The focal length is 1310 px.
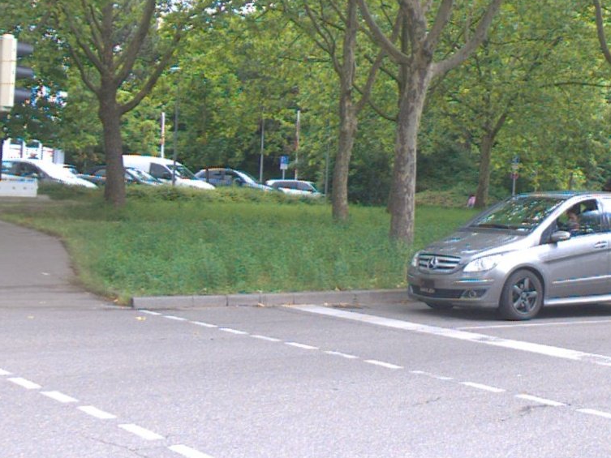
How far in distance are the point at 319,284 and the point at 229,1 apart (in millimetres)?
19442

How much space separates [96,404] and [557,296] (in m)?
8.95

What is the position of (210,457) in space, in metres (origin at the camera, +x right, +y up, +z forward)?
(-0.53, -1.22, 7.41)

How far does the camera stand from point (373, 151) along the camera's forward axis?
2386 inches

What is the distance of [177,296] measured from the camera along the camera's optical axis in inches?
656

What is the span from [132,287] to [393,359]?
5.74 meters

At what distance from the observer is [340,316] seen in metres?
15.8

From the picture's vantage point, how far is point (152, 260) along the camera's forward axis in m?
17.6

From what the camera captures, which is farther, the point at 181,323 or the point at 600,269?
the point at 600,269

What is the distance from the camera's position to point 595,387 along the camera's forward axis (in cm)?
1058

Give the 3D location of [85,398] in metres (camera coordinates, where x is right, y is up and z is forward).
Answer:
(-1.54, -1.13, 9.33)

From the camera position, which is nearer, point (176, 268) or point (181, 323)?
point (181, 323)

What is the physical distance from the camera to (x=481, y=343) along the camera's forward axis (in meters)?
13.5

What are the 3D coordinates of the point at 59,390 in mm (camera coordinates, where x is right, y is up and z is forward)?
(-1784, -1119, 9697)

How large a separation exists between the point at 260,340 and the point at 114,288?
4398 millimetres

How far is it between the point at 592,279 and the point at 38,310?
6996mm

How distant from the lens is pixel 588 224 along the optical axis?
1741 cm

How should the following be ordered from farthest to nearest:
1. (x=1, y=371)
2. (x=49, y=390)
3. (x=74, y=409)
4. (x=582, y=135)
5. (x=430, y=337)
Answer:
(x=582, y=135), (x=430, y=337), (x=1, y=371), (x=49, y=390), (x=74, y=409)

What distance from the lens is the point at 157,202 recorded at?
43.0 metres

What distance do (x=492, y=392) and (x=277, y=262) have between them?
893 cm

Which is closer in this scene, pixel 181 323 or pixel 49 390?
pixel 49 390

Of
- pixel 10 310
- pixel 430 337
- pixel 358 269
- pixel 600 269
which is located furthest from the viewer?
pixel 358 269

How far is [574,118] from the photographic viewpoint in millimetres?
59409
